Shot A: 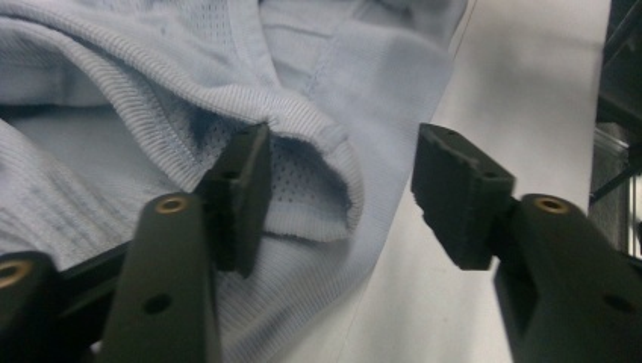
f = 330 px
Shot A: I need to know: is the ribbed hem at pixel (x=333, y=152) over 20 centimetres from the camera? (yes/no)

no

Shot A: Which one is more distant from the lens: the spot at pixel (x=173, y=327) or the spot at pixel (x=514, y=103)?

the spot at pixel (x=514, y=103)

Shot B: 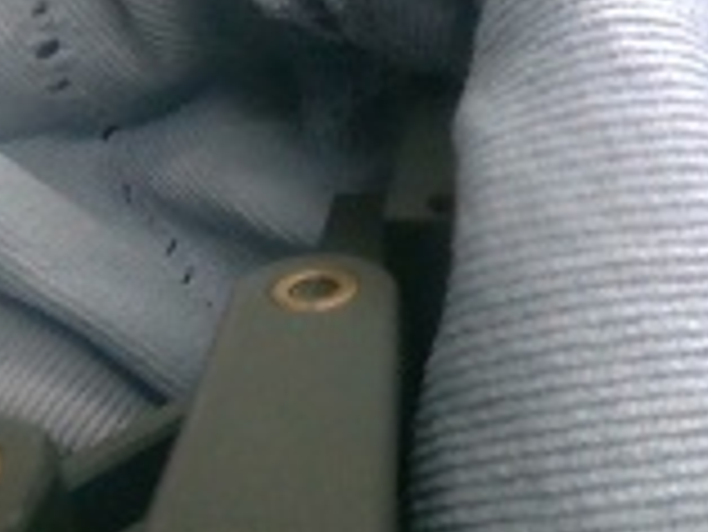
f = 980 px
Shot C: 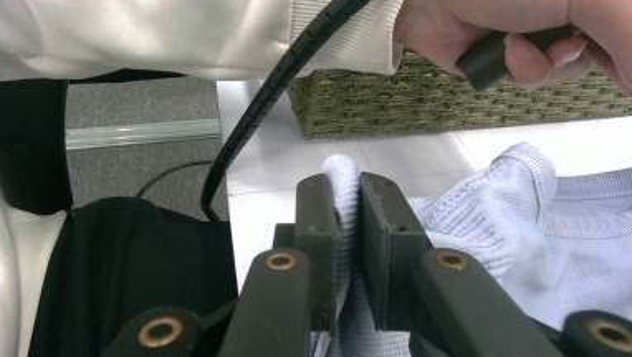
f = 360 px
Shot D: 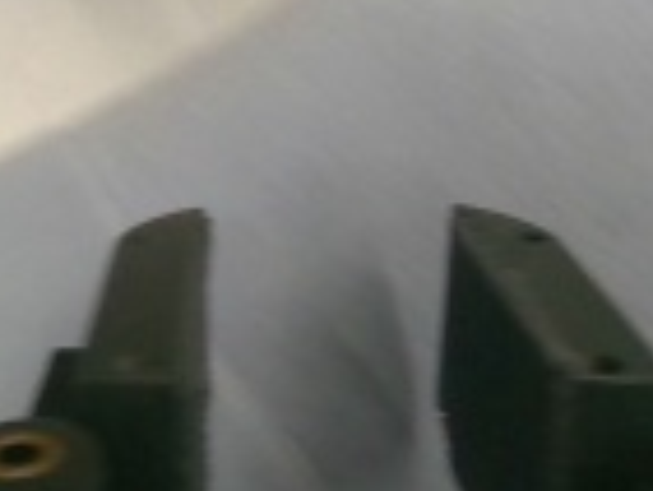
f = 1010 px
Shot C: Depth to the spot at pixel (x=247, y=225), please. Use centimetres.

22.6 centimetres

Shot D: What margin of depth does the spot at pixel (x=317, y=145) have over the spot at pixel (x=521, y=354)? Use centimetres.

11.2 centimetres

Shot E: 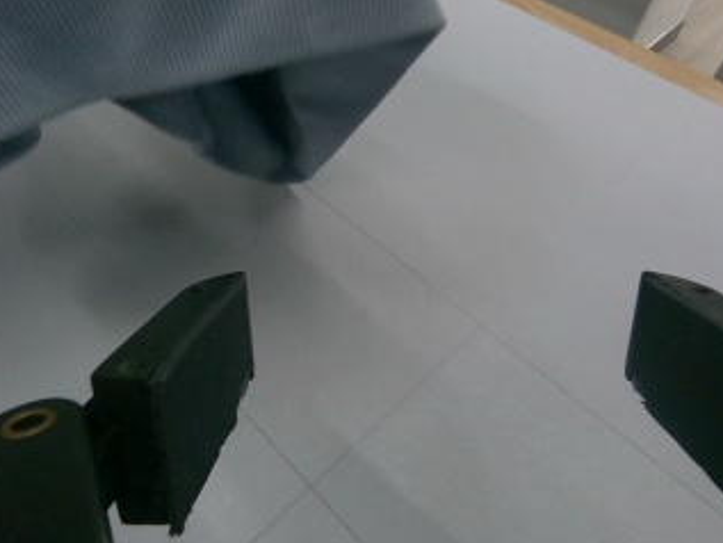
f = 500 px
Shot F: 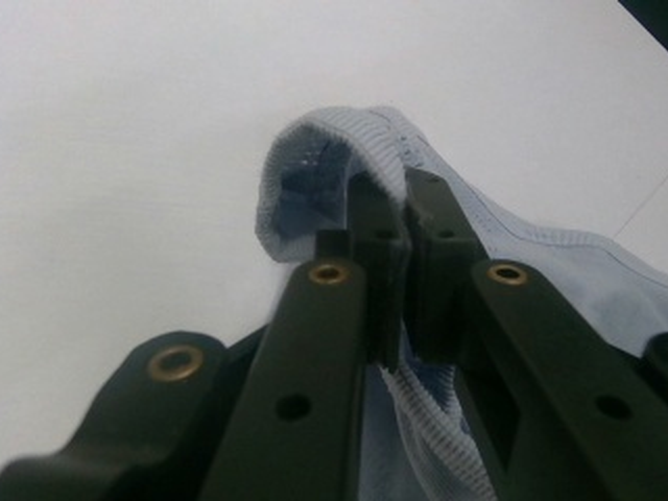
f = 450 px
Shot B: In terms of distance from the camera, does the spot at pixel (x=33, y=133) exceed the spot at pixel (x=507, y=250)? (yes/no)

yes

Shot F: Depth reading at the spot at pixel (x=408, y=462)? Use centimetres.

17.1 centimetres

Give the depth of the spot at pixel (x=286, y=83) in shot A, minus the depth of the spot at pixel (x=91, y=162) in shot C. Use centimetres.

-93.0 centimetres

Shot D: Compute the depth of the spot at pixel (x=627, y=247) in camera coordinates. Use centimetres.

18.7 centimetres

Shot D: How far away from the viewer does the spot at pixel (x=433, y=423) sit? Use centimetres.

16.7 centimetres

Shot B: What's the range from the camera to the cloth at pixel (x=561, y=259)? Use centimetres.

7.8 centimetres

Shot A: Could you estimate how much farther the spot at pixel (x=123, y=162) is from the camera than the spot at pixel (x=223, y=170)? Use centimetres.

4.8 centimetres

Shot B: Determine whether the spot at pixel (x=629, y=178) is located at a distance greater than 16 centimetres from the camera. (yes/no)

no

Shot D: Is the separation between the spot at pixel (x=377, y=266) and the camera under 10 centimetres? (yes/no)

no

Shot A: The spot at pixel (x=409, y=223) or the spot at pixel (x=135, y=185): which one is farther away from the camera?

the spot at pixel (x=409, y=223)

